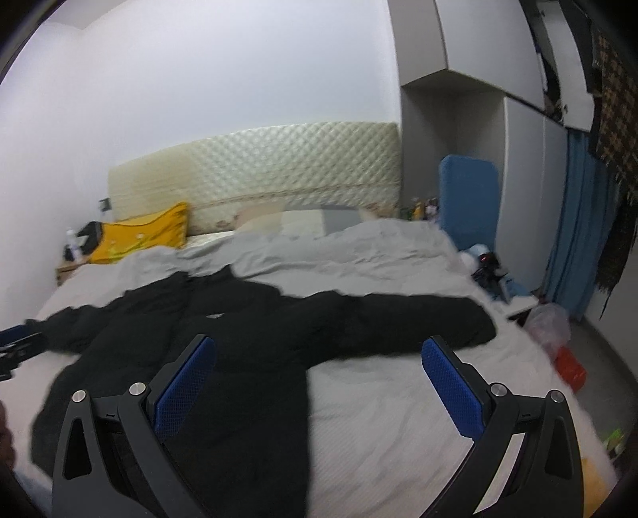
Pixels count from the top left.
Input: Point to the headboard.
Output: <259, 171>
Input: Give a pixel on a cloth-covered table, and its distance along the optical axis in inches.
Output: Cloth-covered table not found.
